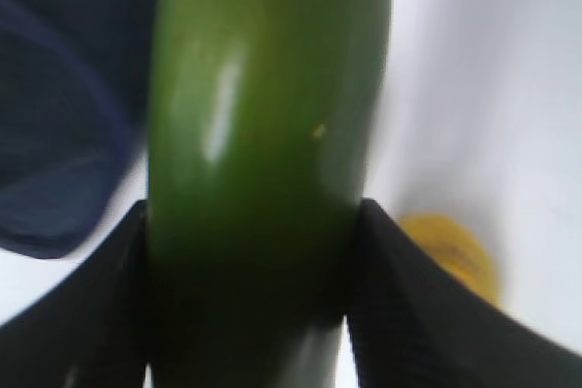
For the fingers to point right at the cucumber located at 265,78, the wrist-cam view says move up.
Compared with the fingertips, the cucumber located at 265,78 sits off to the side by 0.2 cm to the right.
